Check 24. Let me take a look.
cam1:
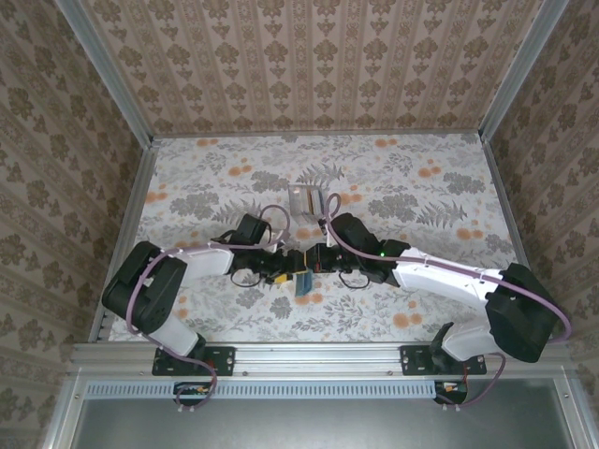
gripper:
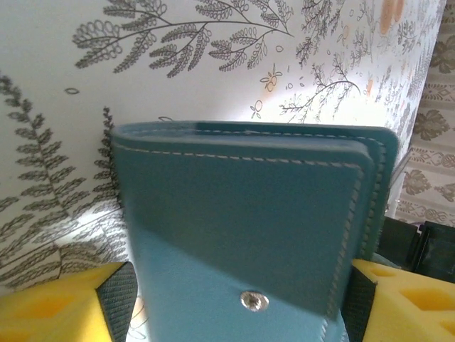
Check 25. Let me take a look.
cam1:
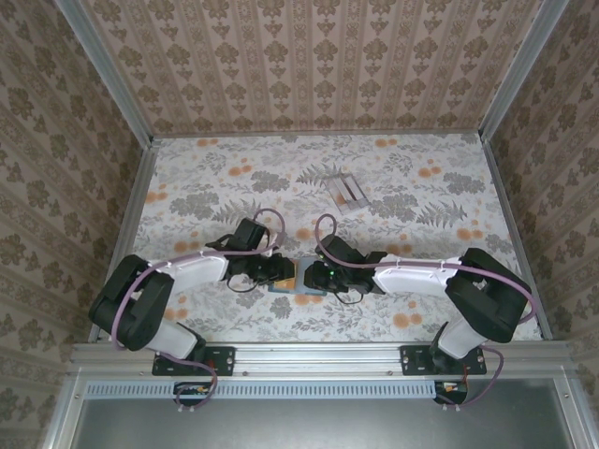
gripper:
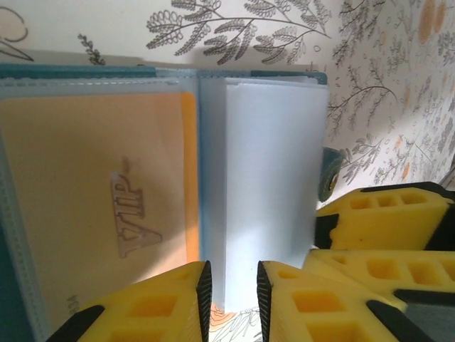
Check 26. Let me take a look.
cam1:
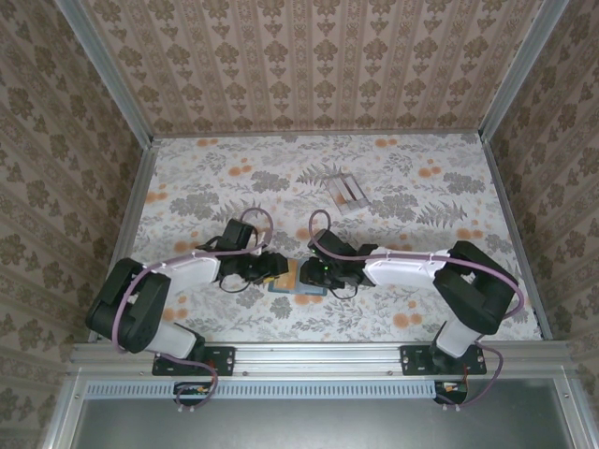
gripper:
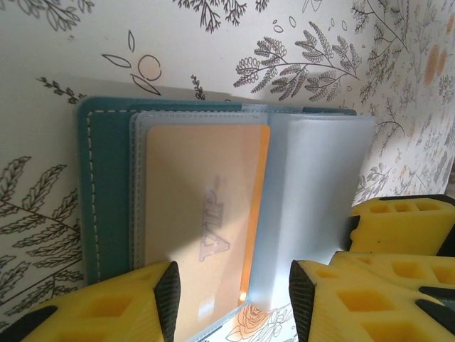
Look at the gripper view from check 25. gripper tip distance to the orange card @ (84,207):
0.052 m
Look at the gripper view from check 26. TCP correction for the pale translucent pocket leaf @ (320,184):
right 0.042 m / up 0.008 m
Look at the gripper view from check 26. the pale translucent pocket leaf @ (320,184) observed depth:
0.133 m
